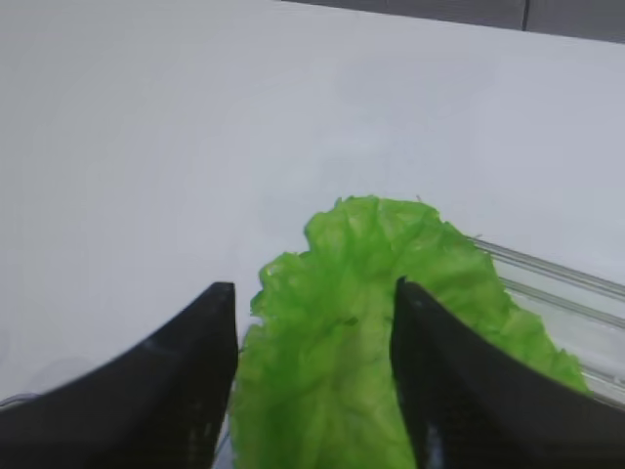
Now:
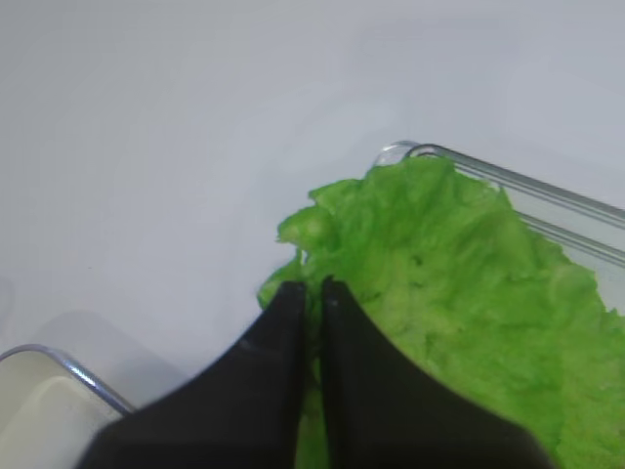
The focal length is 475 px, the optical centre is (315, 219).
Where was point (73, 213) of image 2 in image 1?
[60, 268]
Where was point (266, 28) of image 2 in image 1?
[244, 89]
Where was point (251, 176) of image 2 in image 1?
[231, 229]
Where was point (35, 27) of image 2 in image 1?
[24, 88]
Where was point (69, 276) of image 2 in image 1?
[56, 330]
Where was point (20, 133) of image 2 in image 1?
[9, 191]
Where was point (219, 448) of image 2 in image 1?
on the gripper
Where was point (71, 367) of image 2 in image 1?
hidden
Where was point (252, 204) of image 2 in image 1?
[232, 256]
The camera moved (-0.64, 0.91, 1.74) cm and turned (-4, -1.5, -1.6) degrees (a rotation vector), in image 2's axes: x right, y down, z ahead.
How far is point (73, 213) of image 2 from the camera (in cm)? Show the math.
Same point in image 1: (60, 268)
Lens distortion: small
Without the rotation = (60, 268) rotated by (4, 1.5, 1.6) degrees = (76, 227)
Disparity in y = 227 - 213 = 14 px
Pixels from centre = 227 - 219 = 8 px
Depth = (focal length * move down - pixels from centre * move ahead) / disparity = (475 * 0.91 - 8 * 1.74) / 14 = (432.25 - 13.92) / 14 = 418.33 / 14 = 29.9 cm
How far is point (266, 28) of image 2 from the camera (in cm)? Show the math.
Same point in image 1: (244, 89)
Lens distortion: small
Without the rotation = (244, 89) rotated by (4, 1.5, 1.6) degrees = (259, 51)
Disparity in y = 51 - 28 = 23 px
Pixels from centre = 51 - 219 = -168 px
Depth = (focal length * move down - pixels from centre * move ahead) / disparity = (475 * 0.91 - (-168) * 1.74) / 23 = (432.25 - (-292.32)) / 23 = 724.57 / 23 = 31.5 cm
